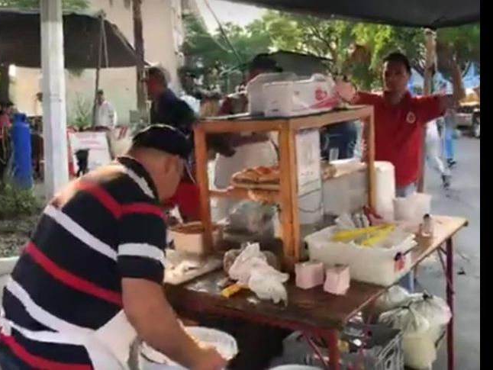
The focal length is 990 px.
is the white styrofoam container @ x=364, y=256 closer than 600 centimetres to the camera yes
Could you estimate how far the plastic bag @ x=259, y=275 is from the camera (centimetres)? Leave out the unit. 371
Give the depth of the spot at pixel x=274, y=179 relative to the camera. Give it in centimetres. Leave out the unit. 399
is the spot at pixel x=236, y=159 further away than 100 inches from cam yes
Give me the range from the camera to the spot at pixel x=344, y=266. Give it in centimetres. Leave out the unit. 379
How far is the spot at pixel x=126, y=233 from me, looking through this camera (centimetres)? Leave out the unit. 309
